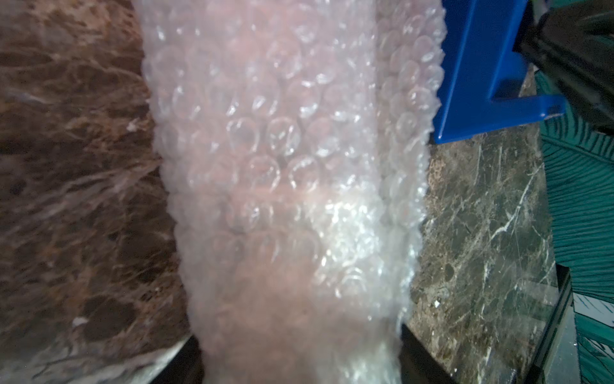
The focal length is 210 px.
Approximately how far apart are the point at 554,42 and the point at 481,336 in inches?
10.44

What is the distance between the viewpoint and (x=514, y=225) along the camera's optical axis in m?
0.280

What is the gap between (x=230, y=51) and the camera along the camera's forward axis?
61 millimetres

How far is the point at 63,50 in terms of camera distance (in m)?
0.076

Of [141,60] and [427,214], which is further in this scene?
[427,214]

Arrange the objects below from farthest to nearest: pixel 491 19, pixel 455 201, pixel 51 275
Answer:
pixel 455 201
pixel 491 19
pixel 51 275

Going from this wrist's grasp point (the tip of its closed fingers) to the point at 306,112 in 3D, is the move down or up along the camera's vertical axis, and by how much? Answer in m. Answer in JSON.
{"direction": "up", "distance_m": 0.070}

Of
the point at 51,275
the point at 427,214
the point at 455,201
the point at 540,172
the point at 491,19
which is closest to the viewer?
the point at 51,275

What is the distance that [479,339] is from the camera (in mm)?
235

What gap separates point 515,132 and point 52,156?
42.2 centimetres

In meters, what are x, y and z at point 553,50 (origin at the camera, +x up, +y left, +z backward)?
(0.072, -0.143, -0.121)

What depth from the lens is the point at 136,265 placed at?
8.7 cm

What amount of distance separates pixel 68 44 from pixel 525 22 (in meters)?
0.218

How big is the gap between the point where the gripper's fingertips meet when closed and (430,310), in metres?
0.153

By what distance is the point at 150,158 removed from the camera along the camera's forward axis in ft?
0.292

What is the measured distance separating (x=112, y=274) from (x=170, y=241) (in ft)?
0.071

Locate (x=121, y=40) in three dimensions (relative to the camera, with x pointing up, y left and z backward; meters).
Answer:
(0.054, 0.071, -0.084)

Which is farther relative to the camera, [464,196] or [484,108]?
[464,196]

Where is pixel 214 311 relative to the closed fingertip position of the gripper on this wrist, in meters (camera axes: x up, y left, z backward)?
(0.012, 0.029, 0.025)

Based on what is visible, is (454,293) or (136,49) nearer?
(136,49)

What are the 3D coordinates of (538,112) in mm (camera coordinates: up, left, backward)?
(40, -136, -123)

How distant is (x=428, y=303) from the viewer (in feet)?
0.608

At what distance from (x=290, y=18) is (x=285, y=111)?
0.078 ft

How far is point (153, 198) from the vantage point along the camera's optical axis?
0.090 metres

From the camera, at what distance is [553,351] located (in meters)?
0.343

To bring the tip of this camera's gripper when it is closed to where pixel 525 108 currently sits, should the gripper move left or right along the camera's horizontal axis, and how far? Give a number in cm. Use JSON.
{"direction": "right", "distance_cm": 12.9}
